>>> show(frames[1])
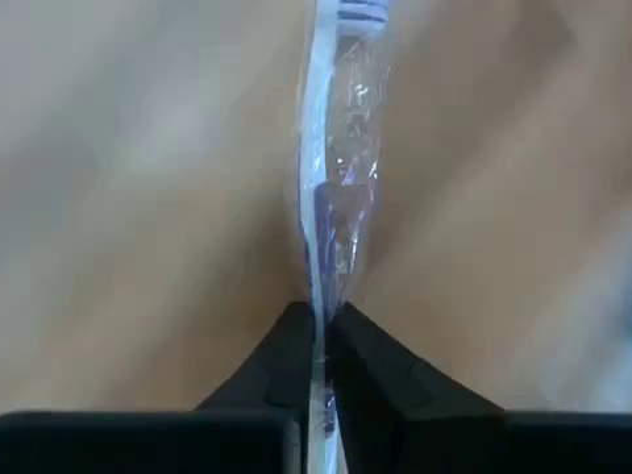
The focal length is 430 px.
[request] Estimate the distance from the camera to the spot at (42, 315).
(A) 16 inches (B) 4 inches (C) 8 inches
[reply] (B) 4 inches
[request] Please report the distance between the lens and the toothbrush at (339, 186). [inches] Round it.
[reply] 4 inches.
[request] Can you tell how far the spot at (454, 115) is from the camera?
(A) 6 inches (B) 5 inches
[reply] (B) 5 inches
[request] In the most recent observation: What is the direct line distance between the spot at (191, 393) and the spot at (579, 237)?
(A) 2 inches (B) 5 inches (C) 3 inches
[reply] (B) 5 inches
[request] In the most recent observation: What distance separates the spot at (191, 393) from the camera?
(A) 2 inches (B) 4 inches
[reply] (B) 4 inches
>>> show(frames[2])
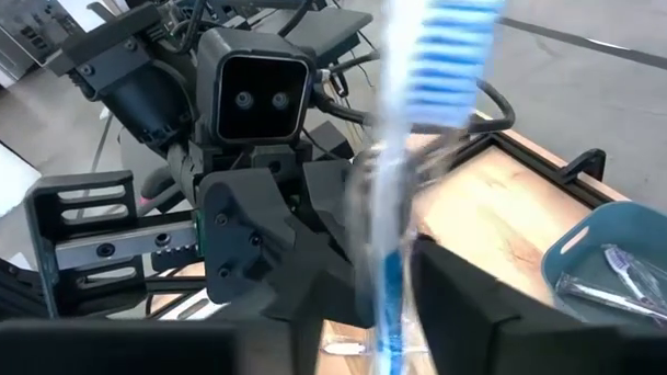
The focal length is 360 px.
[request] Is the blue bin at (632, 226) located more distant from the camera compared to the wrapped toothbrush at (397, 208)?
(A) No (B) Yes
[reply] (B) Yes
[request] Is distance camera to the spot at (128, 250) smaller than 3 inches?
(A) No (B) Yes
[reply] (A) No
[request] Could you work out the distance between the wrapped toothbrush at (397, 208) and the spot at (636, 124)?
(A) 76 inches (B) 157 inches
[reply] (A) 76 inches
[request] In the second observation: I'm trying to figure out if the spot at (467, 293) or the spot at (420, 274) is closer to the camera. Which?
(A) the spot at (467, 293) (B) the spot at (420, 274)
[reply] (A) the spot at (467, 293)
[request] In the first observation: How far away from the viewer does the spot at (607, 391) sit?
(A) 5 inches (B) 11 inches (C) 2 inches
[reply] (A) 5 inches
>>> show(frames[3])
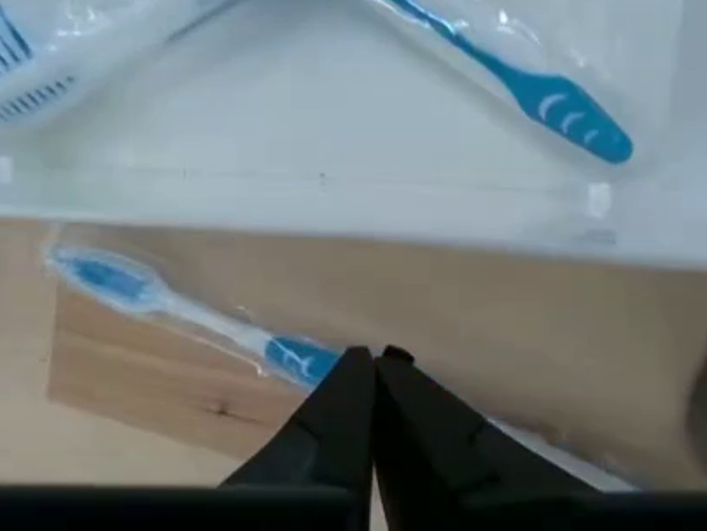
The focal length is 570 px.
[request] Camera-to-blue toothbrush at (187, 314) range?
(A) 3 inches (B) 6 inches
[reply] (B) 6 inches
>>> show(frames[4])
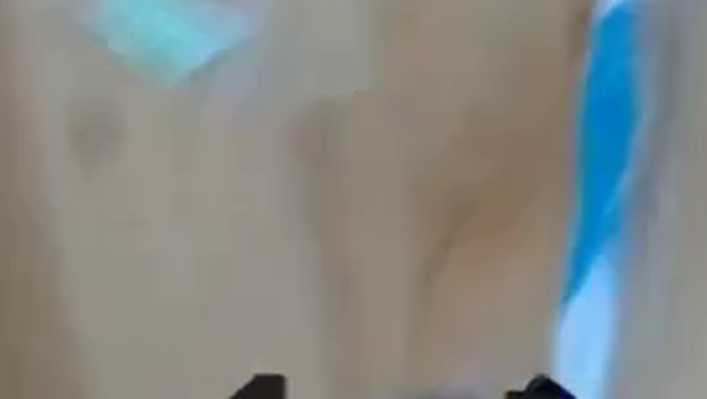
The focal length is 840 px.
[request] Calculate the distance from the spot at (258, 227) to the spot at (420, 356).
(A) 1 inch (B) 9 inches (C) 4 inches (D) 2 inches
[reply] (D) 2 inches
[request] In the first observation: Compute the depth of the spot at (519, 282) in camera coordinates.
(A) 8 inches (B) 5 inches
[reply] (B) 5 inches
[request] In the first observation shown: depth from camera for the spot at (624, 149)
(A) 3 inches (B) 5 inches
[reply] (B) 5 inches
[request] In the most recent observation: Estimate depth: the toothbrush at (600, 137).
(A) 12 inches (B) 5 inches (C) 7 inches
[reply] (C) 7 inches
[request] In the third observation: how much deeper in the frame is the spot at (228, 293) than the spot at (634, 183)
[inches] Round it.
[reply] 1 inch.
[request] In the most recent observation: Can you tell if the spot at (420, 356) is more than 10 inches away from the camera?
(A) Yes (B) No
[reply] (B) No
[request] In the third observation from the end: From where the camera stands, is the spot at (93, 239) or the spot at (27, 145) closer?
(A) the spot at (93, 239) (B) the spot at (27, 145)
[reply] (A) the spot at (93, 239)
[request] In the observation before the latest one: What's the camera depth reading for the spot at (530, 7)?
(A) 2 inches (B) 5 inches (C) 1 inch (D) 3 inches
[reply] (B) 5 inches
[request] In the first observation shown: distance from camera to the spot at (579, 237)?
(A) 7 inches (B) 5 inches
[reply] (B) 5 inches
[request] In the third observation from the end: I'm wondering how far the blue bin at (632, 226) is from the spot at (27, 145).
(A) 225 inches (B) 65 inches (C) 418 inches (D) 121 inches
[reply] (A) 225 inches
